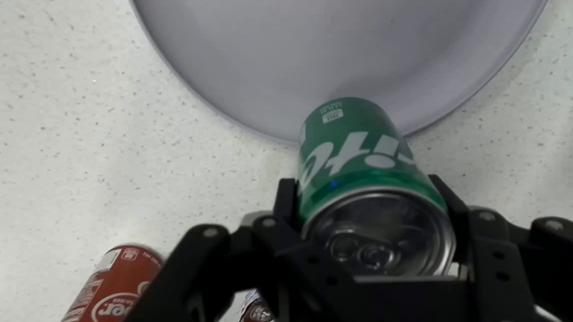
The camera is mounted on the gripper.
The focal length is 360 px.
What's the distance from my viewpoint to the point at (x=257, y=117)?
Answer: about 26.1 cm
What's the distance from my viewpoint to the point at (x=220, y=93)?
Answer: about 25.3 cm
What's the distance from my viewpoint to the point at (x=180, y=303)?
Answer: about 8.7 cm
